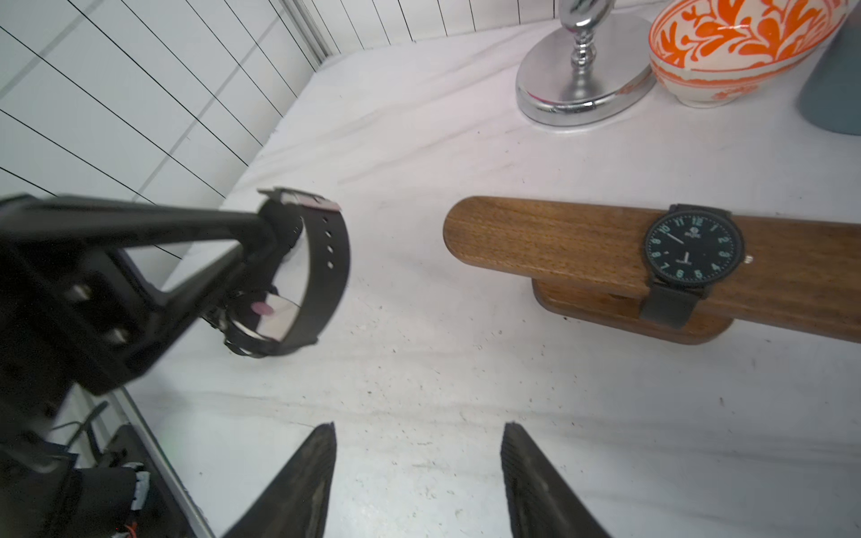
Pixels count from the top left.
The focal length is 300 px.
Q1. Tell me where the black watch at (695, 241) is, measured from the fingertips: x, y, z in mm, camera axes x right, y down, z forward.
A1. (145, -64, 63)

